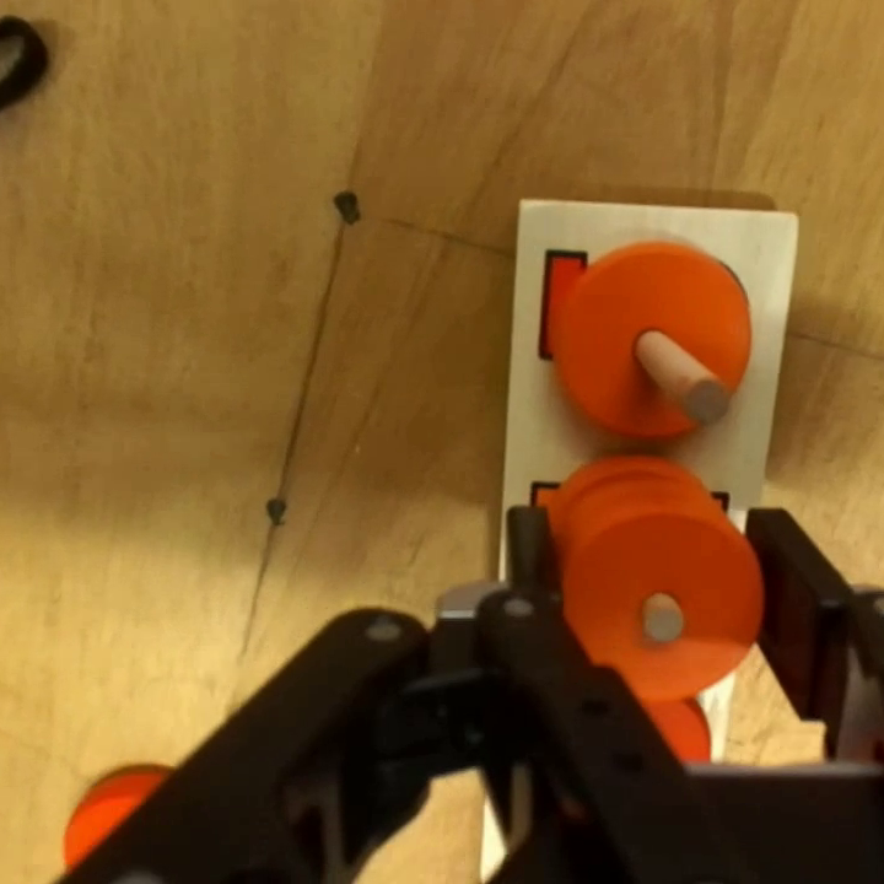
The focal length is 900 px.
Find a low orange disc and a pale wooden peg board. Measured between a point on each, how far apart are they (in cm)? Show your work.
Low orange disc: at (657, 286), depth ≈ 16.5 cm
Pale wooden peg board: at (749, 237), depth ≈ 17.7 cm
Gap across the image ≈ 2.3 cm
Depth gap = 17.7 - 16.5 = 1.2 cm
Straight-line distance = sqrt(gap across the image^2 + depth gap^2) = sqrt(2.3^2 + 1.2^2) = 2.6 cm
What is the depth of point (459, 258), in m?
0.184
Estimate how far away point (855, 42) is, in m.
0.174
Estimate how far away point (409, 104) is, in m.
0.176
